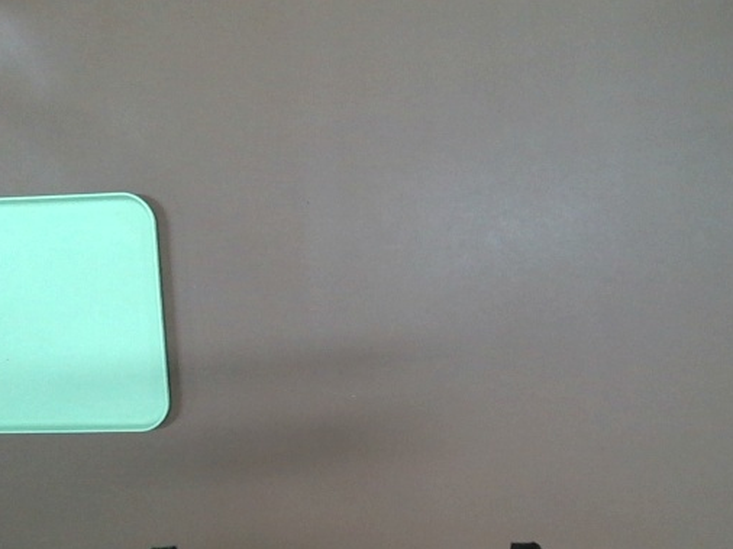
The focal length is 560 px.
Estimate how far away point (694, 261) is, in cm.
58.6
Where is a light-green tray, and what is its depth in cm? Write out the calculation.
Pixel: (39, 313)
Endpoints: (37, 197), (43, 432)
Span in pixels = √((43 − 37)² + (432 − 197)²) = 235 px
Real span ≈ 26.7 cm
Distance = focal length × real span / span in pixels = 560 × 26.7 / 235 = 63.6 cm
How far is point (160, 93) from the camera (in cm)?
59.6
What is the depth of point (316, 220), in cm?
60.4
